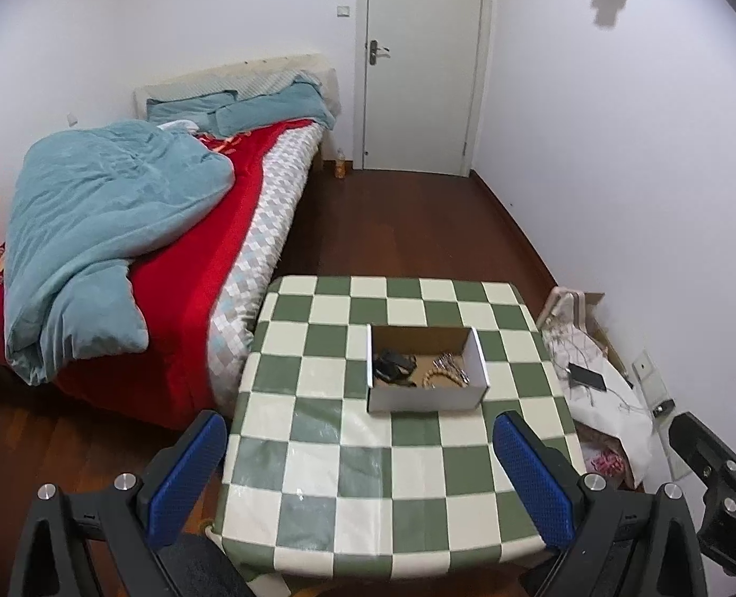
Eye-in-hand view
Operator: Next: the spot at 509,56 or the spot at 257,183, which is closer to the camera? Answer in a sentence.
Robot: Of the spot at 509,56 and the spot at 257,183, the lower depth value goes to the spot at 257,183.
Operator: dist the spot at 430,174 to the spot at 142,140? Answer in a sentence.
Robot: A string stretched from the spot at 430,174 to the spot at 142,140 would measure 2037 mm.
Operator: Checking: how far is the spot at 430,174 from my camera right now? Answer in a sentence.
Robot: Relative to the camera, the spot at 430,174 sits at a depth of 2419 mm.
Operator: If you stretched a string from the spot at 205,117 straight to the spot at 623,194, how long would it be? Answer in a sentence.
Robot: The estimated distance from the spot at 623,194 to the spot at 205,117 is 2292 mm.
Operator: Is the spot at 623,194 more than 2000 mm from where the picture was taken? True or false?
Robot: false
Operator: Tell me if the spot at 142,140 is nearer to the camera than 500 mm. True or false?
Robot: false
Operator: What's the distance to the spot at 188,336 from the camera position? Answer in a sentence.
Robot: In this image, the depth of the spot at 188,336 is roughly 524 mm.
